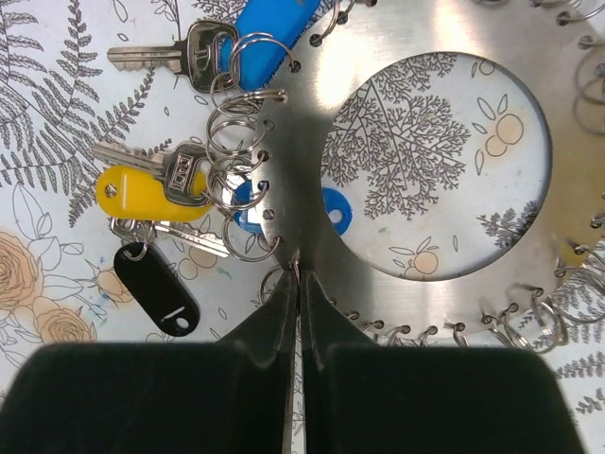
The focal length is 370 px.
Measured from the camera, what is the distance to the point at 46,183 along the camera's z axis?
0.158 meters

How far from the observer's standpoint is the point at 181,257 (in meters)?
0.162

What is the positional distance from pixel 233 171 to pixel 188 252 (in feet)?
0.137

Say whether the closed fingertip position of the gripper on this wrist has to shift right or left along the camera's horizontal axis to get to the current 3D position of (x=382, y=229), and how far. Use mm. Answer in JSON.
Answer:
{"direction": "right", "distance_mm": 34}

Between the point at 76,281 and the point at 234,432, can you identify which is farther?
the point at 76,281

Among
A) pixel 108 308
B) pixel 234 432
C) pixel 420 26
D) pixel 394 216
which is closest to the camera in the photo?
pixel 234 432

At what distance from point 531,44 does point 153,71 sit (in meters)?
0.139

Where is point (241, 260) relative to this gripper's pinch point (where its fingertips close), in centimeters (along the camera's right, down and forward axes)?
(-2.5, -0.7, 1.1)

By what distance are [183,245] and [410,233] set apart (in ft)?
0.315

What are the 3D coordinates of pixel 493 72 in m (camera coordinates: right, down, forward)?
(0.070, -0.058, 0.134)

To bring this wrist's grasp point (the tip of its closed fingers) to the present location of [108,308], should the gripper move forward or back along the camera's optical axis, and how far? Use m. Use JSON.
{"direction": "forward", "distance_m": 0.022}

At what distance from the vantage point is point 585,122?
0.441 ft

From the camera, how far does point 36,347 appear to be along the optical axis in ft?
0.590

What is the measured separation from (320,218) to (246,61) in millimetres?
64

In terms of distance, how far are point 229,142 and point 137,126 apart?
0.126 feet

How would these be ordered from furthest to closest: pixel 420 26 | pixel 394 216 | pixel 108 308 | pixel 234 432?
1. pixel 108 308
2. pixel 394 216
3. pixel 420 26
4. pixel 234 432

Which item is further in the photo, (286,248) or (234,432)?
(286,248)

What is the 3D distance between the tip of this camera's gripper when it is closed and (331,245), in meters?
0.019

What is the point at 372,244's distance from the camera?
153 mm

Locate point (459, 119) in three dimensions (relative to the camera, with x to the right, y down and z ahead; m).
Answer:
(0.059, -0.042, 0.139)

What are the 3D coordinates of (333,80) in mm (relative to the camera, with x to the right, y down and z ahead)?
(11, -55, 135)

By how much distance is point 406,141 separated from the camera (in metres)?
0.142

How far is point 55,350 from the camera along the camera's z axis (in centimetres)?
3.5

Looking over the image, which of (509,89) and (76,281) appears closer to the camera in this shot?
(509,89)

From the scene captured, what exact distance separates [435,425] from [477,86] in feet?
0.449

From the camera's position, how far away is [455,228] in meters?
0.149

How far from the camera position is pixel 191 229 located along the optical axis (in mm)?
158
